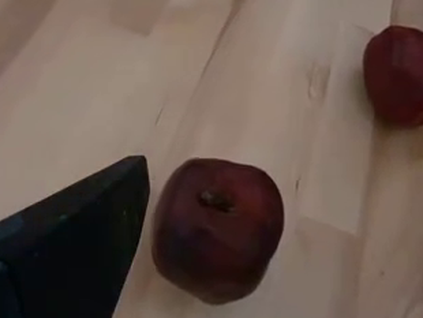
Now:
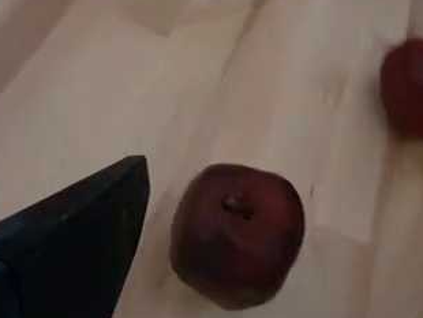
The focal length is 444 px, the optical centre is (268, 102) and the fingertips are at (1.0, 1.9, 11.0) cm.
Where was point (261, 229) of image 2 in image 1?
[239, 223]
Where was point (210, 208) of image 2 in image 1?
[186, 202]
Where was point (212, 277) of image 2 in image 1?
[191, 272]
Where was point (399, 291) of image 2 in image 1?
[388, 281]
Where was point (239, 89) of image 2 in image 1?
[221, 85]
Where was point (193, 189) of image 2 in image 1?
[170, 184]
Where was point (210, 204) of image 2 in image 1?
[186, 198]
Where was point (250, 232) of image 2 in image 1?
[228, 225]
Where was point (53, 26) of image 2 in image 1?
[34, 31]
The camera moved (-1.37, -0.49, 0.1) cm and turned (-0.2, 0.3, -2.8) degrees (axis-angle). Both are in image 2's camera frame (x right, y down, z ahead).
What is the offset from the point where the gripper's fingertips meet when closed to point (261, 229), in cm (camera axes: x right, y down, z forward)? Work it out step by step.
In image 1: (239, 223)
Lens distortion: small
Without the rotation = (239, 223) rotated by (0.2, -0.3, 2.8) degrees = (231, 220)
Shift in x = 231 - 261 = -30 px
Pixels from centre = 231 - 268 = -37 px
Depth = (focal length * move right - pixels from centre * move ahead) / shift = (444 * (-1.37) - (-37) * 0.1) / (-30) = (-608.28 - (-3.7)) / (-30) = -604.58 / (-30) = 20.2 cm
Right of the camera = (x - centre x) * depth / focal length = (261 - 268) * 20.2 / 444 = -0.3 cm
Down from the camera = (y - centre y) * depth / focal length = (229 - 102) * 20.2 / 444 = 5.8 cm
From the fingertips = (right, down, depth) - fingertips = (-0.3, 5.8, 20.2) - (1.0, 1.9, 11.0) = (-1.3, 3.9, 9.2) cm
Between the fingers? no
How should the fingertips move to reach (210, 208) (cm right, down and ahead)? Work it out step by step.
In image 1: (186, 202)
Lens distortion: small
Without the rotation = (186, 202) rotated by (0.2, -0.3, 2.8) degrees = (179, 196)
Shift in x = 179 - 210 = -31 px
Pixels from centre = 179 - 268 = -89 px
Depth = (focal length * move right - pixels from centre * move ahead) / shift = (444 * (-1.37) - (-89) * 0.1) / (-31) = (-608.28 - (-8.9)) / (-31) = -599.38 / (-31) = 19.3 cm
Right of the camera = (x - centre x) * depth / focal length = (210 - 268) * 19.3 / 444 = -2.5 cm
Down from the camera = (y - centre y) * depth / focal length = (208 - 102) * 19.3 / 444 = 4.6 cm
From the fingertips = (right, down, depth) - fingertips = (-2.5, 4.6, 19.3) - (1.0, 1.9, 11.0) = (-3.5, 2.7, 8.3) cm
Between the fingers? no
